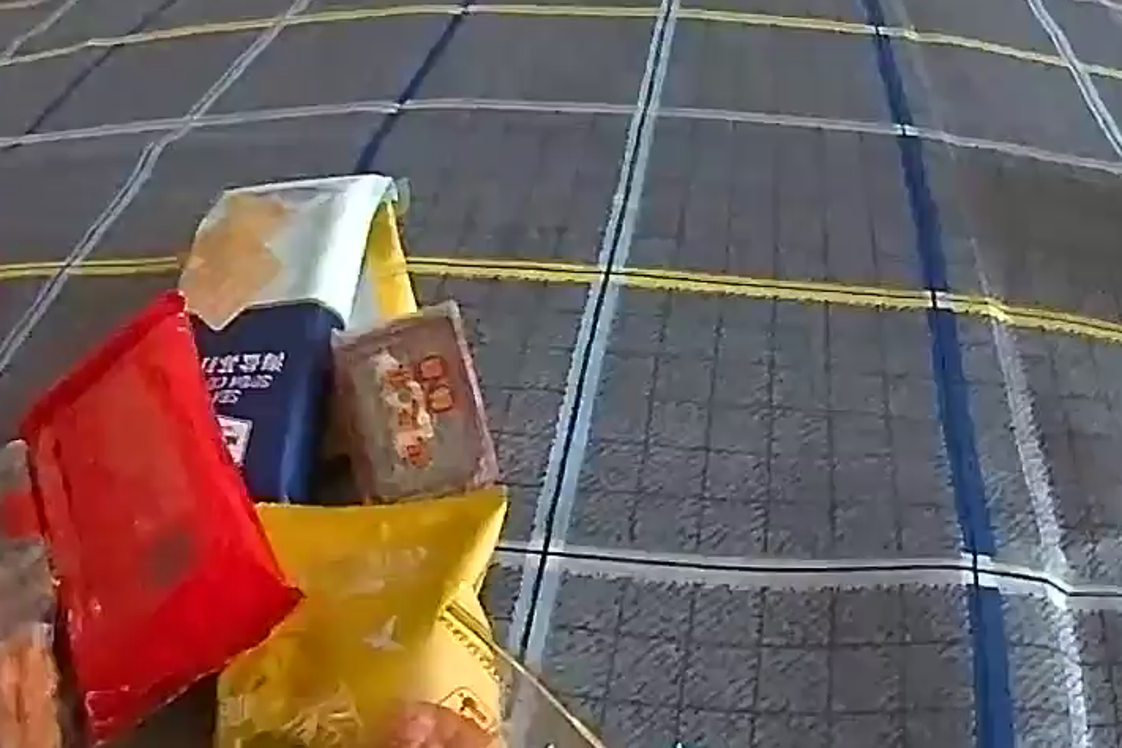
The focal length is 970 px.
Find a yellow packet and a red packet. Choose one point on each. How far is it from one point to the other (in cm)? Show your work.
Yellow packet: at (384, 624), depth ≈ 19.6 cm
Red packet: at (157, 545), depth ≈ 20.0 cm
Difference in the image plane ≈ 5.6 cm
Depth difference = 20.0 - 19.6 = 0.4 cm
Straight-line distance = √(difference in the image plane² + depth difference²) = √(5.6² + 0.4²) = 5.6 cm
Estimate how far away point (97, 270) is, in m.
0.323
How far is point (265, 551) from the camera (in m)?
0.195
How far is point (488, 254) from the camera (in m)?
0.312
